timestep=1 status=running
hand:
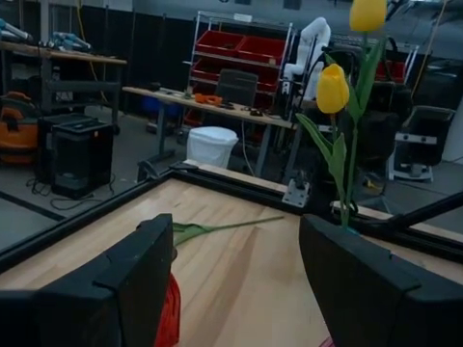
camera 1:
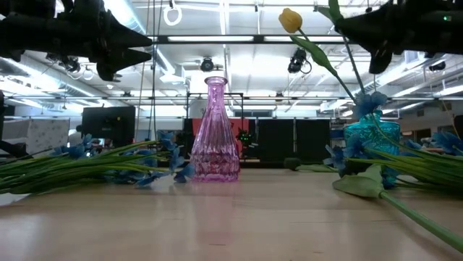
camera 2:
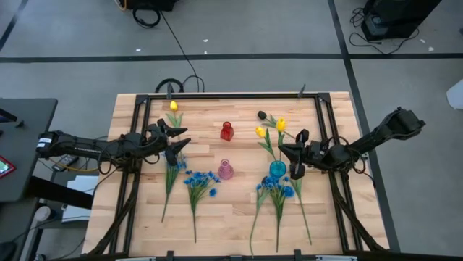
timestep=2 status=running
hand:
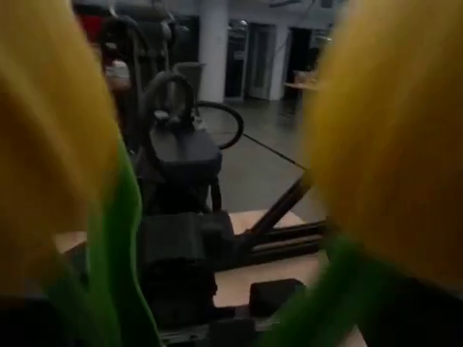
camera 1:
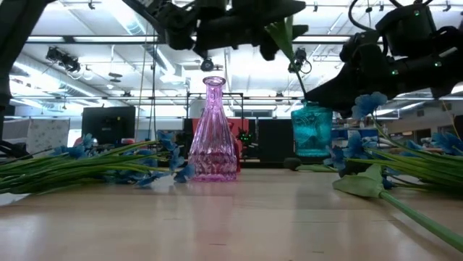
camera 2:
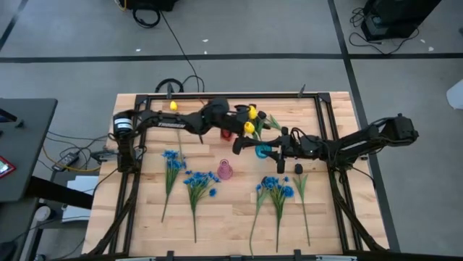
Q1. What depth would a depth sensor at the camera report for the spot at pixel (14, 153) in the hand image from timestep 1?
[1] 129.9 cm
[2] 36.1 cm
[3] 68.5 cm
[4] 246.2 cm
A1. [4]

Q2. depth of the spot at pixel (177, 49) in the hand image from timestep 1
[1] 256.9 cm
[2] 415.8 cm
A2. [2]

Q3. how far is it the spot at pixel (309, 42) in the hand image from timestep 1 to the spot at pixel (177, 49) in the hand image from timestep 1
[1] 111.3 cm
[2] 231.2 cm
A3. [2]

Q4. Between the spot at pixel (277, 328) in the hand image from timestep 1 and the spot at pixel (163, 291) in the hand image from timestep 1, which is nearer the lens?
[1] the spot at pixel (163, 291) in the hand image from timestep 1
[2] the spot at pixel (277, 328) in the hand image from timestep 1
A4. [1]

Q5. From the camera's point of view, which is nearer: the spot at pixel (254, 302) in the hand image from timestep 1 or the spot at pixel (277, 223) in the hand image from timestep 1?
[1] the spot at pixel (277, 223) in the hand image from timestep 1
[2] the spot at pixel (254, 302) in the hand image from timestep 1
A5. [2]

